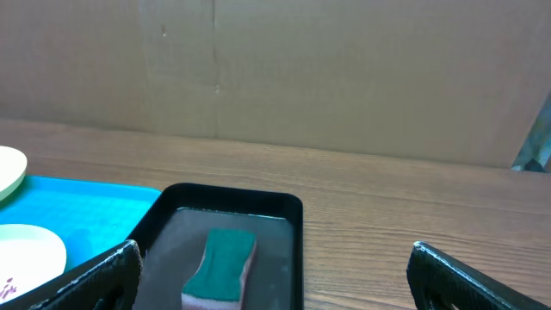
Query: From the camera's view, if a tape measure were pulled out from the sponge to reach the gripper, which way would it extend, right or left?
Result: right
Query: From the wrist camera's view, if the gripper slides right, is it moving toward or away from the sponge?
Result: away from
Query: Cropping away the half of the image without the part of the turquoise tray @ (90, 211), which half would be kept, left or right?
Result: left
